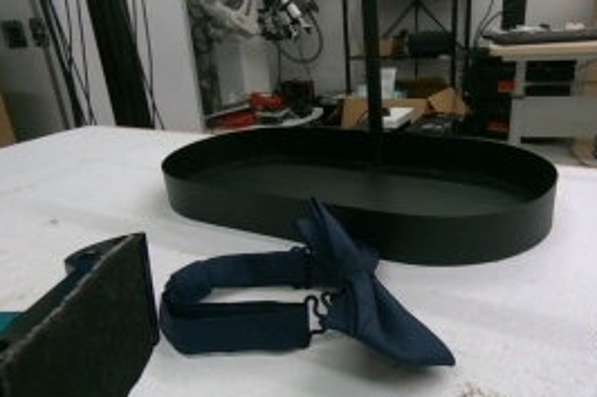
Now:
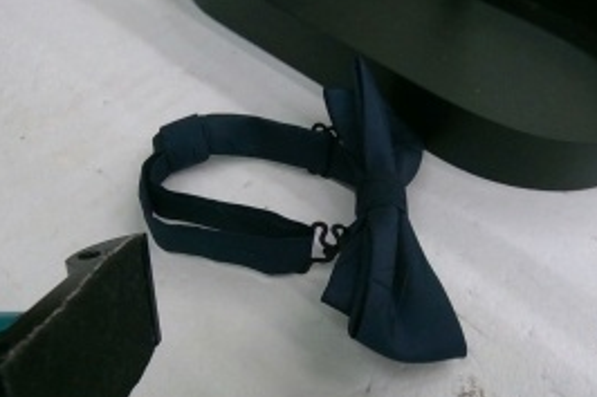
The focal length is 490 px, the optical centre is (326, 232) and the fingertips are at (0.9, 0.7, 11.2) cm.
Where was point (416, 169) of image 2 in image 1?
[377, 262]
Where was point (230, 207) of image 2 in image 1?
[235, 305]
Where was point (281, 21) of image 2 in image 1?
[251, 200]
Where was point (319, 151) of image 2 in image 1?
[299, 266]
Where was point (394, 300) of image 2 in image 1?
[381, 326]
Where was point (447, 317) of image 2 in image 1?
[430, 335]
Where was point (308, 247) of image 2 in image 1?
[306, 320]
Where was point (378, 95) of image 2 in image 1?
[334, 218]
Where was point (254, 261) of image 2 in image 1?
[262, 341]
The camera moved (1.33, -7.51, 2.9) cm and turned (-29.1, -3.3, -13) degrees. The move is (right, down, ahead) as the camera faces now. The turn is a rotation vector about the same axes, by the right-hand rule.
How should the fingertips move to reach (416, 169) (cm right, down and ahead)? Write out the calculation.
Same point in image 1: (377, 262)
Lens distortion: small
With the camera's turn undone = (377, 262) rotated by (29.1, 3.3, 13) degrees = (434, 15)
Parallax in y = 15 − 169 = -154 px
Pixels from centre = 15 − 232 = -217 px
Depth = (focal length × move down − pixels from centre × move ahead) ÷ parallax = (490 × (-7.51) − (-217) × 2.9) ÷ (-154) = (-3679.9 − (-629.3)) ÷ (-154) = -3050.6 ÷ (-154) = 19.8 cm
Right of the camera = (x − centre x) × depth ÷ focal length = (416 − 326) × 19.8 ÷ 490 = 3.6 cm
Down from the camera = (y − centre y) × depth ÷ focal length = (169 − 232) × 19.8 ÷ 490 = -2.5 cm
From the fingertips = (right, down, depth) − fingertips = (3.6, -2.5, 19.8) − (0.9, 0.7, 11.2) = (2.7, -3.2, 8.6) cm
Is that point where the fingertips would close? no
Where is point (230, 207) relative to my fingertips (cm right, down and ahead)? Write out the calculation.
Same point in image 1: (235, 305)
Lens distortion: small
With the camera's turn undone = (235, 305) rotated by (29.1, 3.3, 13) degrees = (274, 29)
Parallax in y = 29 − 207 = -178 px
Pixels from centre = 29 − 232 = -203 px
Depth = (focal length × move down − pixels from centre × move ahead) ÷ parallax = (490 × (-7.51) − (-203) × 2.9) ÷ (-178) = (-3679.9 − (-588.7)) ÷ (-178) = -3091.2 ÷ (-178) = 17.4 cm
Right of the camera = (x − centre x) × depth ÷ focal length = (230 − 326) × 17.4 ÷ 490 = -3.4 cm
Down from the camera = (y − centre y) × depth ÷ focal length = (207 − 232) × 17.4 ÷ 490 = -0.9 cm
From the fingertips = (right, down, depth) − fingertips = (-3.4, -0.9, 17.4) − (0.9, 0.7, 11.2) = (-4.3, -1.6, 6.2) cm
Is that point where the fingertips would close? no
